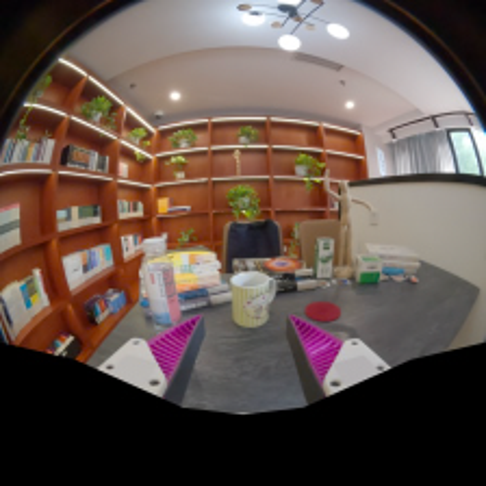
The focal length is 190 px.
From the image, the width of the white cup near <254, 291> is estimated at 80 mm.
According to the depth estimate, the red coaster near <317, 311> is 414 mm from the camera.
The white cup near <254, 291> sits 350 mm from the camera.
